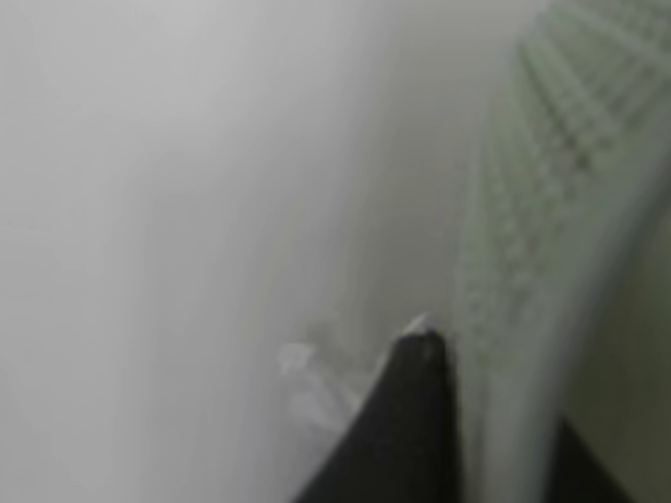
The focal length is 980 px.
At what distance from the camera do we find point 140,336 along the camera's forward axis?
0.224m

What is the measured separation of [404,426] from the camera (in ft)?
0.314

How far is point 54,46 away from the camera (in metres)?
0.203

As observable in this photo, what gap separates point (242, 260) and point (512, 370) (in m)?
0.119

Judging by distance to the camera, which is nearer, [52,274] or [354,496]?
[354,496]

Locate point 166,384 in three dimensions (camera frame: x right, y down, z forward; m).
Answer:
(-0.037, 0.029, 0.228)

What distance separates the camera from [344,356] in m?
0.226

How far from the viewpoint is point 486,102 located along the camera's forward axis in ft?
0.674

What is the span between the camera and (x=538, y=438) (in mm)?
93

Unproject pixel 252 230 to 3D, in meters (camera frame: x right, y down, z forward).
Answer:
(-0.018, -0.005, 0.216)

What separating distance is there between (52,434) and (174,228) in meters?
0.055

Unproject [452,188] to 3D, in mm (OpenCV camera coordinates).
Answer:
(25, -14, 212)

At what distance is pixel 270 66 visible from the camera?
0.669 ft

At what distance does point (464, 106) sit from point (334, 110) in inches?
1.09

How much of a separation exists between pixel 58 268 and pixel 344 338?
6.3 cm

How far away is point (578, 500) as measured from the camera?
0.083 meters

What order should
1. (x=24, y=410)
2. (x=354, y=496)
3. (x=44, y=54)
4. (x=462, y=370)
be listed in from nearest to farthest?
(x=354, y=496)
(x=462, y=370)
(x=44, y=54)
(x=24, y=410)

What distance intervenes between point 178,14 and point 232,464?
0.103 meters

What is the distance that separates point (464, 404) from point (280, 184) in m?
0.114

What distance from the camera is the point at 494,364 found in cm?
10.8

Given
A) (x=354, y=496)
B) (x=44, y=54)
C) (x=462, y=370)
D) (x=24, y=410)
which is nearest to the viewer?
(x=354, y=496)

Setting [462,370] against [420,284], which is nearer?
[462,370]
